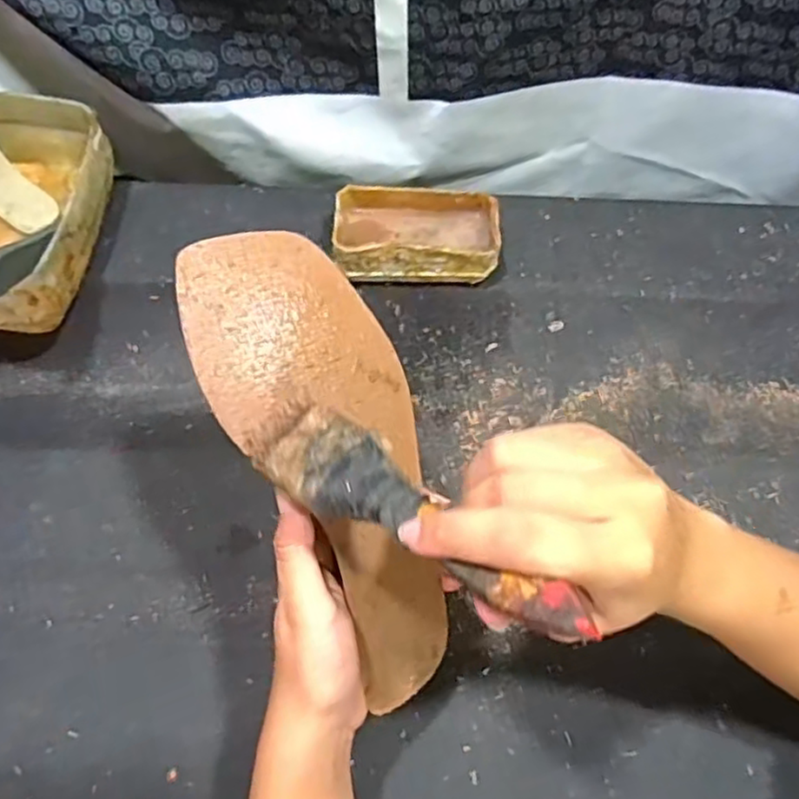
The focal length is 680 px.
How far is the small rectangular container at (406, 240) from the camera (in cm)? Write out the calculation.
Edges: (331, 233), (501, 236)
True size ≈ 13.4 cm
Apparent size = √((501 - 331)² + (236 - 233)²) = 170 px
Depth = focal length · true size / apparent size = 680 · 13.4 / 170 = 53.6 cm
